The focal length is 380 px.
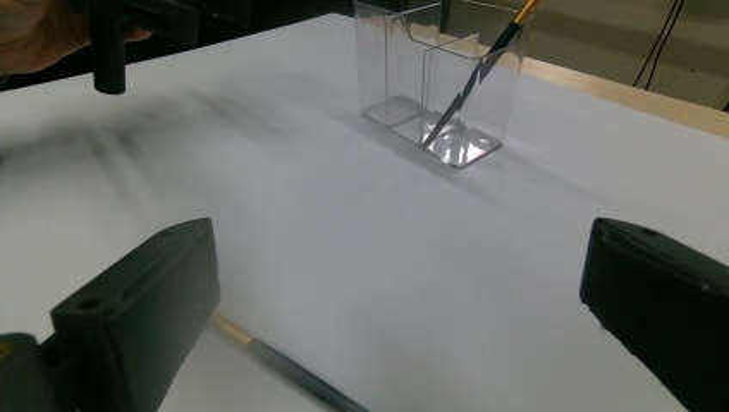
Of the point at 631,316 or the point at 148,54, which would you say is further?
the point at 148,54

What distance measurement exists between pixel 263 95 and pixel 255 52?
14.4 cm

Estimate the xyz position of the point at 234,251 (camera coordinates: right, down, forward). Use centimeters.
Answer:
(-8.2, 2.9, 23.6)

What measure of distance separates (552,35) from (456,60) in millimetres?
1406

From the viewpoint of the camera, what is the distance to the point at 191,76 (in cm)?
45.9

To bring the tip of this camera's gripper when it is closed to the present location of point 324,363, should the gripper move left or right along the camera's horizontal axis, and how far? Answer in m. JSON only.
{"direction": "left", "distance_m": 0.028}

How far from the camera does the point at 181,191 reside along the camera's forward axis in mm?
286

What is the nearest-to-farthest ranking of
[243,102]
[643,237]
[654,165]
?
[643,237] < [654,165] < [243,102]

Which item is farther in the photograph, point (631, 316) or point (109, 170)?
point (109, 170)

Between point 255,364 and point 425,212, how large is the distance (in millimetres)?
141

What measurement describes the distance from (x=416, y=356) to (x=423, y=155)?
17.2 centimetres

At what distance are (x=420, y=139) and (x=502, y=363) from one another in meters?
0.185

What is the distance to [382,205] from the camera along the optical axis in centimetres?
26.3

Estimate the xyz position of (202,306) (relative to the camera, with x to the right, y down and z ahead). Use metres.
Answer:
(-0.034, 0.021, 0.078)

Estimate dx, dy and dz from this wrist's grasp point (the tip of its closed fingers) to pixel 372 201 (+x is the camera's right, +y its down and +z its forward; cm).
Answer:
(-0.3, -0.9, 15.3)

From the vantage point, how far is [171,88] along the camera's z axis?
1.418 feet

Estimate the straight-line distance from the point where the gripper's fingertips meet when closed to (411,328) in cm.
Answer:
9.7

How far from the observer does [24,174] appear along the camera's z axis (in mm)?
314

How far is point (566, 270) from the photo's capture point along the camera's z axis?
0.695 feet

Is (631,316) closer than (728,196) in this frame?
Yes

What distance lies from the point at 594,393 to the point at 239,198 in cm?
24.0

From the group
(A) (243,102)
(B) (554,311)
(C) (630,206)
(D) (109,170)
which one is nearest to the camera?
(B) (554,311)

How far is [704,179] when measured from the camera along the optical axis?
0.870 feet

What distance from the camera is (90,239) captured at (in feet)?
0.823

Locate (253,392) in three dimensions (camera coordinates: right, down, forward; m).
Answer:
(-0.050, 0.085, 0.169)

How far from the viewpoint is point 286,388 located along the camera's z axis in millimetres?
170

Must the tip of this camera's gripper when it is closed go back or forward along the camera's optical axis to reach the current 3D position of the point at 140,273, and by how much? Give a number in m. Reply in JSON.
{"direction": "back", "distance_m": 0.050}
